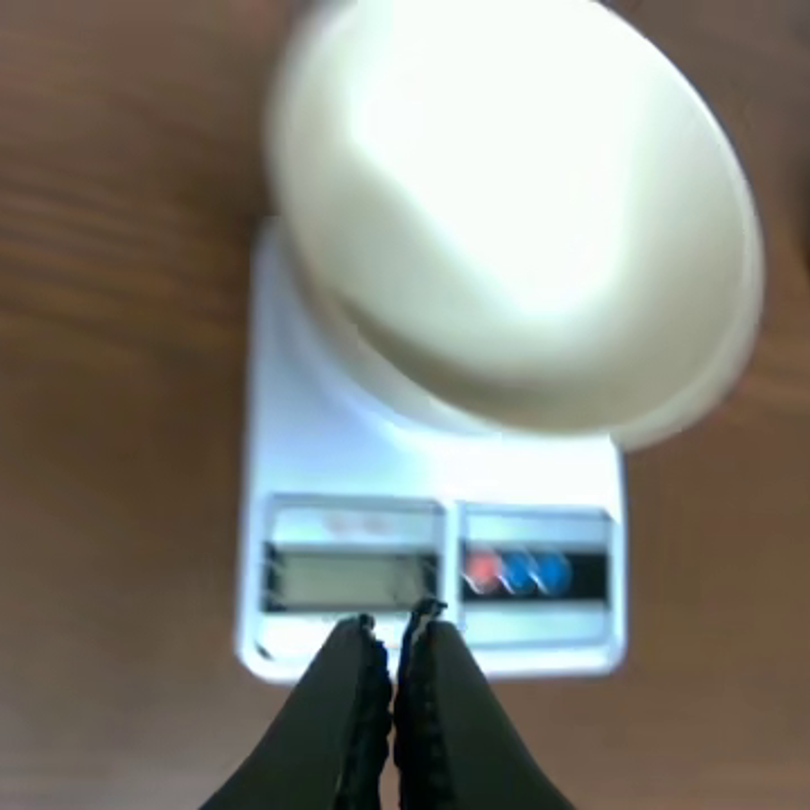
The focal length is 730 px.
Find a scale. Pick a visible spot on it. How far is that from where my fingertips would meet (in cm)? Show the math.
Where the fingertips would meet: pixel (392, 665), depth ~ 9.5 cm
Scale: pixel (401, 509), depth ~ 27.0 cm
Forward = object depth - fingertip depth = 27.0 - 9.5 = 17.5 cm
Right of the fingertips ~ 0.1 cm
Down from the fingertips ~ 0.4 cm
Straight-line distance = sqrt(forward**2 + right**2 + down**2) = sqrt(17.5**2 + 0.1**2 + 0.4**2) = 17.5 cm
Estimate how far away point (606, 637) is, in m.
0.29
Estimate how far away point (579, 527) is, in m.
0.29
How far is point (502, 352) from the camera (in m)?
0.28
